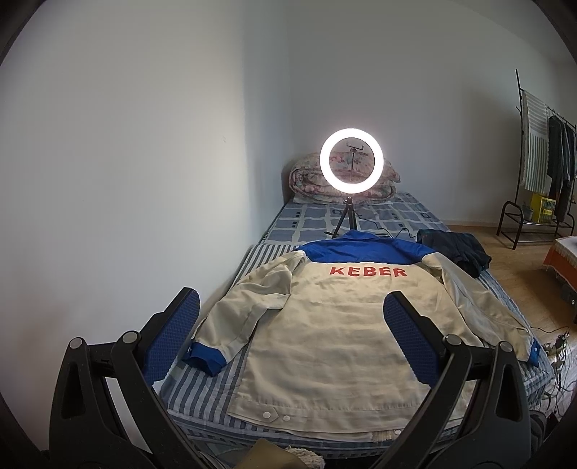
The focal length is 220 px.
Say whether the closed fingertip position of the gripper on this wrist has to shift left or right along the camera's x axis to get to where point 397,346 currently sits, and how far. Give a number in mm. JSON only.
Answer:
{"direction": "right", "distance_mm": 244}

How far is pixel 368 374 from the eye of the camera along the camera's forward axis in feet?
1.149

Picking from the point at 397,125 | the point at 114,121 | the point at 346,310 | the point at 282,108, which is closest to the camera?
the point at 114,121

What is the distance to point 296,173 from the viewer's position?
1438mm

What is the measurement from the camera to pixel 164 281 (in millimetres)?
413

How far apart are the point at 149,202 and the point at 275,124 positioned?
1.052 meters

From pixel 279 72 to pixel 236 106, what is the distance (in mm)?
866

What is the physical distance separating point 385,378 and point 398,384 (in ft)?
0.102

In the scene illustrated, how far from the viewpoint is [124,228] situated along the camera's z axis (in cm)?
30.7

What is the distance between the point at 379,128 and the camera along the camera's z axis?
167.8 cm

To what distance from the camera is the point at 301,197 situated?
1.497 meters

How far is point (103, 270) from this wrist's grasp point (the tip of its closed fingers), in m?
0.322

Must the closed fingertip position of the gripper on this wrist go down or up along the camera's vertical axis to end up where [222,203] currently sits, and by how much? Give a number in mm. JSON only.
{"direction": "up", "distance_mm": 113}

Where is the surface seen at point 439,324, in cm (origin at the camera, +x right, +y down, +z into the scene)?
(38.8, 25.0, 43.8)

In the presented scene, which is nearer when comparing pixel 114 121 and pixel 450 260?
pixel 114 121

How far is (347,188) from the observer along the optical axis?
87.6 centimetres

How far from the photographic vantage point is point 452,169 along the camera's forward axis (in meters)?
1.644

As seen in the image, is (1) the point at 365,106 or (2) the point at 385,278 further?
(1) the point at 365,106

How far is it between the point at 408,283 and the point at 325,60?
1.865m

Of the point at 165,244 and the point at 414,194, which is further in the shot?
the point at 414,194

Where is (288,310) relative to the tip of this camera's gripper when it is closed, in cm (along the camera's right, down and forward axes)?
(-0.3, 18.5, 43.9)

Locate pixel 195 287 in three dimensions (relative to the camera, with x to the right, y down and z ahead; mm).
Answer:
(-246, 154, 529)

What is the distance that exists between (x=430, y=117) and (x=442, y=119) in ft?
0.460

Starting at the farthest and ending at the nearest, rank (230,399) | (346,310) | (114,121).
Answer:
(346,310)
(230,399)
(114,121)

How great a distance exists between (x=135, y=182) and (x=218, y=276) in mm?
410

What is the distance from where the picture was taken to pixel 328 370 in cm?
38.5

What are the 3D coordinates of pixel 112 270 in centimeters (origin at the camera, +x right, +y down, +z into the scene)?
(-29.3, 7.0, 27.6)
